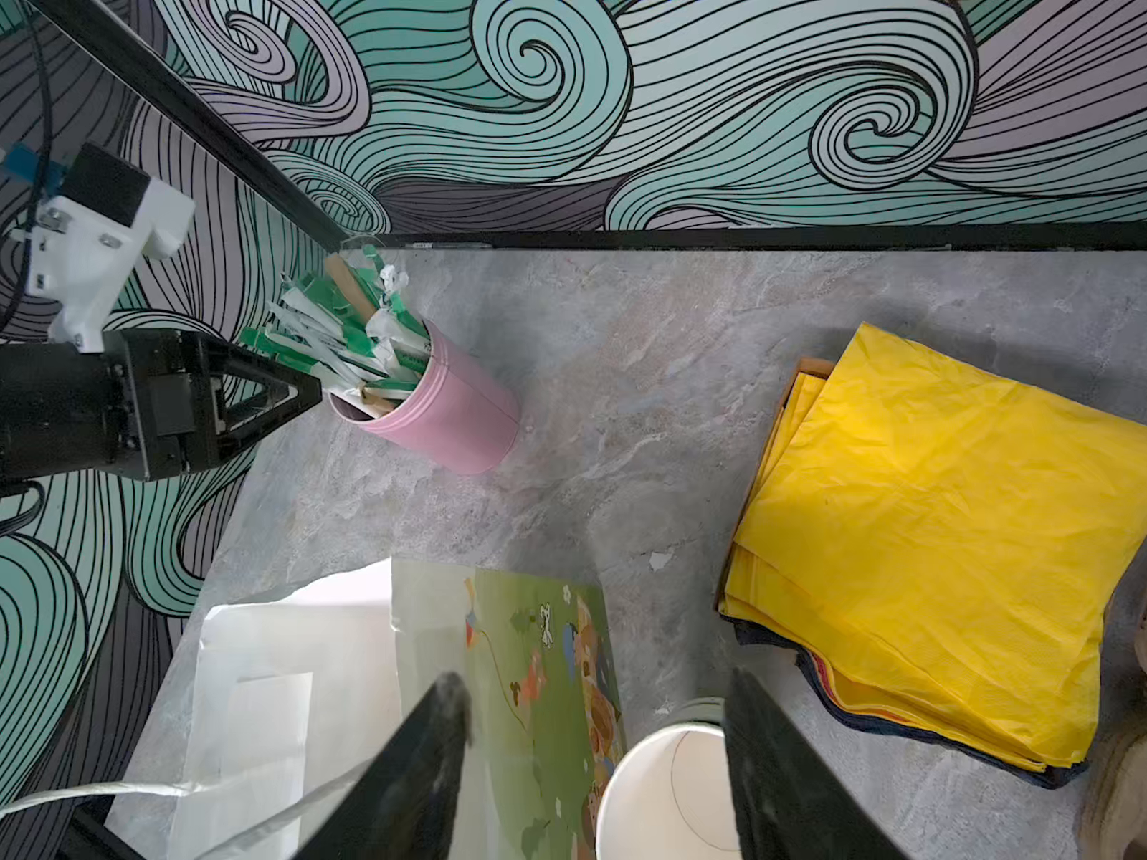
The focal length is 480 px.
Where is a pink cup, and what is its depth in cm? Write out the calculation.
Position in the image: (454, 422)
Opposite edges: (400, 445), (473, 361)
Size in the image = sqrt((473 - 400)**2 + (445 - 361)**2) = 111 px
Actual size ~ 9.6 cm
Distance = focal length * actual size / size in the image = 480 * 9.6 / 111 = 41.5 cm
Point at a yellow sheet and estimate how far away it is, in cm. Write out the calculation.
Position in the image: (956, 503)
Opposite edges: (886, 713), (1006, 380)
Size in the image = sqrt((1006 - 886)**2 + (713 - 380)**2) = 354 px
Actual size ~ 23.1 cm
Distance = focal length * actual size / size in the image = 480 * 23.1 / 354 = 31.3 cm
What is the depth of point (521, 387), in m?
0.539
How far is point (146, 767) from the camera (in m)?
0.523
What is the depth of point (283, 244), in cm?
71.0
